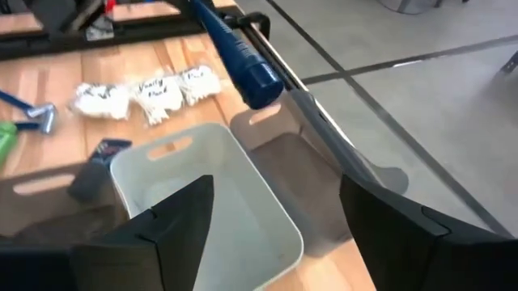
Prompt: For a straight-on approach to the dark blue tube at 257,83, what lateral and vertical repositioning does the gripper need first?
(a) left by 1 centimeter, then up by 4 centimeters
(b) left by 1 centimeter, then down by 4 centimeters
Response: a

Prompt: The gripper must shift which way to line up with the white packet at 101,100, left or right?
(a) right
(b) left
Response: b

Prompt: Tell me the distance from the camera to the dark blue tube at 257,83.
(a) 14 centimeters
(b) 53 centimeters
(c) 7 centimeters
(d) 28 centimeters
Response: a

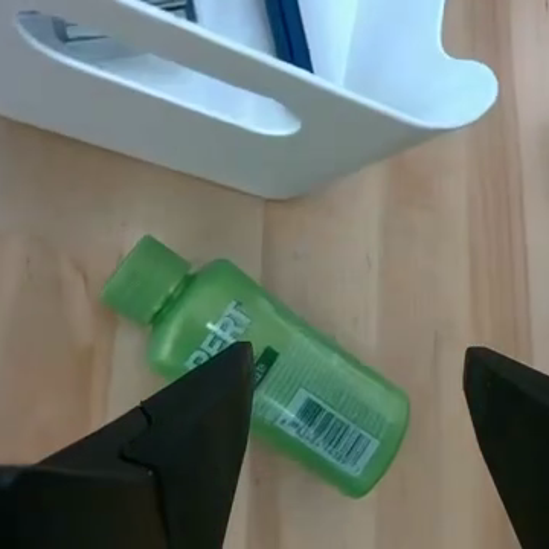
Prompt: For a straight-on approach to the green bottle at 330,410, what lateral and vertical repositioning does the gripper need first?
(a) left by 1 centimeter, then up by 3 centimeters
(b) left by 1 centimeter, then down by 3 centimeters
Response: b

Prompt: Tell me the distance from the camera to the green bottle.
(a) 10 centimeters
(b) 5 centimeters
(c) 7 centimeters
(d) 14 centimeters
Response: d

